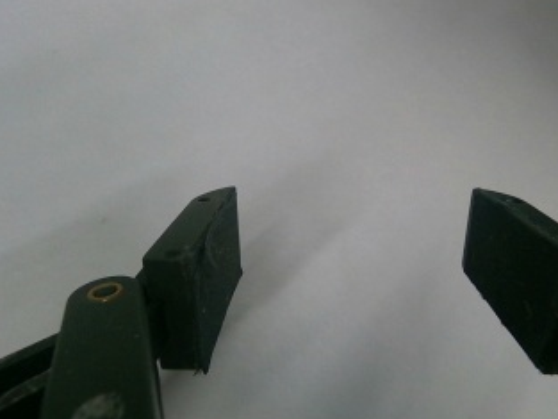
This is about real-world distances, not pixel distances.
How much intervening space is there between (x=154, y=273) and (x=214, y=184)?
7.8 centimetres

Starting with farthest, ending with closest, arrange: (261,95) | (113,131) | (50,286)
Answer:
(261,95)
(113,131)
(50,286)

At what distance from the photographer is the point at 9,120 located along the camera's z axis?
0.14 meters

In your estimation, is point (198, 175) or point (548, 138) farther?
point (548, 138)

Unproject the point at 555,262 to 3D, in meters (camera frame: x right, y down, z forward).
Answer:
(0.052, 0.010, 0.068)

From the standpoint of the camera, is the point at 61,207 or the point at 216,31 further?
the point at 216,31

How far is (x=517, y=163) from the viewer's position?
19.0 centimetres

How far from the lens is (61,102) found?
141mm

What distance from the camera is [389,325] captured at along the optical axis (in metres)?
0.14

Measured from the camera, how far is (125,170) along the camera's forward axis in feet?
0.46

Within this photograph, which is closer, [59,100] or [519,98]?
[59,100]

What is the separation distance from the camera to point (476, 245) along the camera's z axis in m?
0.10

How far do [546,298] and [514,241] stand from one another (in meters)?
0.01

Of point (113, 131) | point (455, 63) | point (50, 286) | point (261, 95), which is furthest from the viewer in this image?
point (455, 63)

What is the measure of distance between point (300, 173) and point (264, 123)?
0.03m

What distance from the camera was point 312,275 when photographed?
14.3 centimetres

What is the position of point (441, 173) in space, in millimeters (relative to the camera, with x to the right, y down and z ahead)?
(76, -17, 174)

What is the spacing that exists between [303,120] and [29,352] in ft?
0.42

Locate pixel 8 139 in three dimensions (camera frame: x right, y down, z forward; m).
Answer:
(-0.087, -0.022, 0.133)

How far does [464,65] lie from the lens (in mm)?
203

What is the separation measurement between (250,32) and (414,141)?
8.9 cm

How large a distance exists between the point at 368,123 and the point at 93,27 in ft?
0.38

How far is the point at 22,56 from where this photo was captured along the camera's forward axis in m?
0.14
